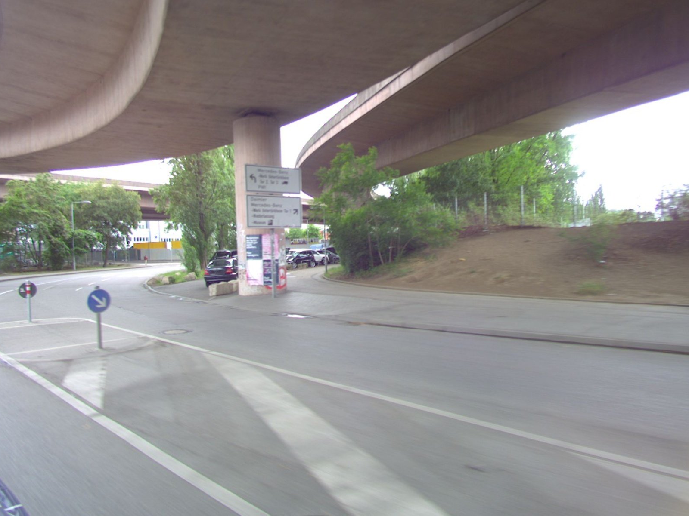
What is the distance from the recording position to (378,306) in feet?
41.0

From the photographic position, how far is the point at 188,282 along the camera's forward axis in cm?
2849

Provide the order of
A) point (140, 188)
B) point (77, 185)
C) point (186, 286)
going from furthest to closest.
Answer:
point (140, 188) → point (77, 185) → point (186, 286)

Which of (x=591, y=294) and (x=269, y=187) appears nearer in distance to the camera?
(x=591, y=294)

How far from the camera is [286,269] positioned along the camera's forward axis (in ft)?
58.0

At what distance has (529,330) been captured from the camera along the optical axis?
8.37 meters

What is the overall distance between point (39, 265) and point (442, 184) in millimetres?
45868

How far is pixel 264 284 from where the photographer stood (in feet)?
55.2

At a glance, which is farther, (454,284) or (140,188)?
(140,188)

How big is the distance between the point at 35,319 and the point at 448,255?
53.5ft

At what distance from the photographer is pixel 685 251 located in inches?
556

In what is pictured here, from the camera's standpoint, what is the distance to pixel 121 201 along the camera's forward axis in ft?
199

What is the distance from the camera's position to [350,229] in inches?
944

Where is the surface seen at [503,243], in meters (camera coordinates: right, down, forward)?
(7.24, -0.65, 20.18)

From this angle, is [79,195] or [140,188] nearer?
[79,195]

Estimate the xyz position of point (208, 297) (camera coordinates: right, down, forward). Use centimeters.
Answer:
(-578, 163, 1787)

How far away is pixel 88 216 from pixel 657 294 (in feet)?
210

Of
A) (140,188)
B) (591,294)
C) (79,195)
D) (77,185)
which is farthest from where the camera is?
(140,188)

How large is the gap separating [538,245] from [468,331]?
11.1 m

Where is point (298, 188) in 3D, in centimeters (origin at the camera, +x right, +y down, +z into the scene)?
(-178, -258, 1639)

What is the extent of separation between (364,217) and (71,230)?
146 ft

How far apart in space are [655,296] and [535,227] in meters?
10.9

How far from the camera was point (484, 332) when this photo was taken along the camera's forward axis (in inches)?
338
